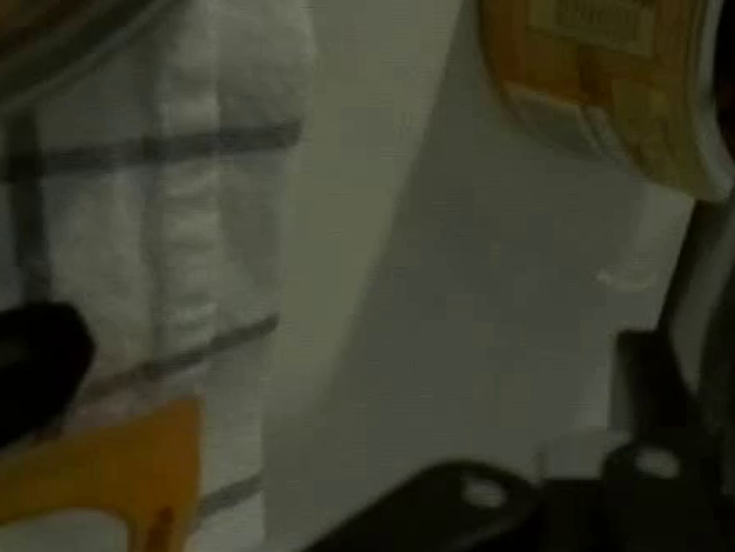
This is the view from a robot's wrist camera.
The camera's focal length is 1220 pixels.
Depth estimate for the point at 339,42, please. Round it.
about 10 inches
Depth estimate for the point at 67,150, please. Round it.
about 7 inches
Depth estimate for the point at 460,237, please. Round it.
about 11 inches
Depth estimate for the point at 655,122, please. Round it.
about 9 inches
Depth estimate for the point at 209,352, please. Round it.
about 8 inches
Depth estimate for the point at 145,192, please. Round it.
about 7 inches
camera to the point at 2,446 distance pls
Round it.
about 7 inches
